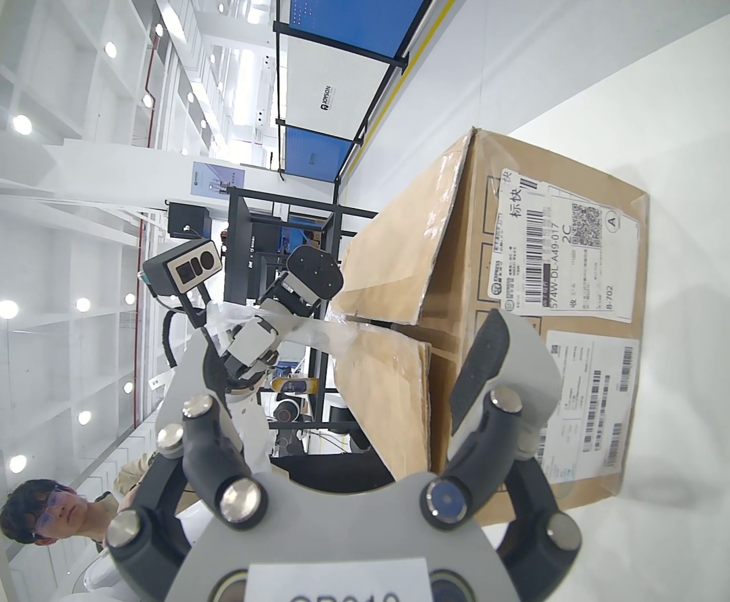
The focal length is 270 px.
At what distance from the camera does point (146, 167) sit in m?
3.20

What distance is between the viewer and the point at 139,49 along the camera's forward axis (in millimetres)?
3583

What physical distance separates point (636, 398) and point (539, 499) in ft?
0.67

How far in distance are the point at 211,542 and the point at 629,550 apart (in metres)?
0.30

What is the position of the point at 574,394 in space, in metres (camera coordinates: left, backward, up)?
(-0.145, -0.177, -0.060)

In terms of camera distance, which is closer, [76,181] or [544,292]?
[544,292]

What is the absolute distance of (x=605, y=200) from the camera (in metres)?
0.18

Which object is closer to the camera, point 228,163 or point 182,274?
point 182,274

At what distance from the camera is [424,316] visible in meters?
0.18

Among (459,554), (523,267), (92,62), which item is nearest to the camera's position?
(459,554)

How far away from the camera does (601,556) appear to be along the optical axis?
0.655ft

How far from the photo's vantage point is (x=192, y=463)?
66 millimetres

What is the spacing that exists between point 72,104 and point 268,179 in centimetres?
259.2

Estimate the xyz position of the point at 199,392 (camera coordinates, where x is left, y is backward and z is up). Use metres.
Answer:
(0.049, -0.087, -0.028)

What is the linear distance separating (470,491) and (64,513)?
1316 millimetres

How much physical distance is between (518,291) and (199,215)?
4043 millimetres

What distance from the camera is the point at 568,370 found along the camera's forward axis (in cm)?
17.4

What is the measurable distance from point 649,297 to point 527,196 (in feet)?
0.44

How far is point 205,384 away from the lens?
0.09 meters

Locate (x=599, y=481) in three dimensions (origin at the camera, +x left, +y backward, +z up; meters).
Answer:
(-0.177, -0.186, -0.128)

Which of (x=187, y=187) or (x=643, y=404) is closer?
(x=643, y=404)

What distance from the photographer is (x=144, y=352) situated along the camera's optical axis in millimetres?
4459

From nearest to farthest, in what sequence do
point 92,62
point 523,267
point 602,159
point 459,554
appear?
point 459,554, point 523,267, point 602,159, point 92,62
